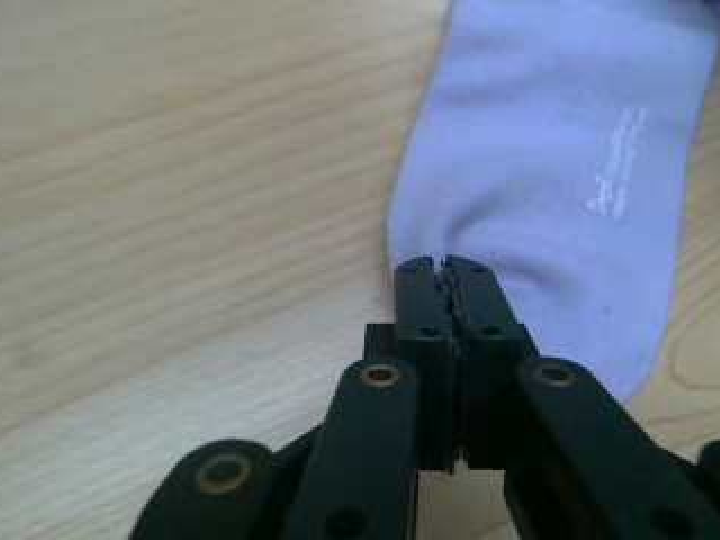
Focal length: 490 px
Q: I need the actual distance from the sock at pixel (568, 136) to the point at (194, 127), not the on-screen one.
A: about 10.9 cm
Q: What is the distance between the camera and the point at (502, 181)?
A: about 12.3 cm
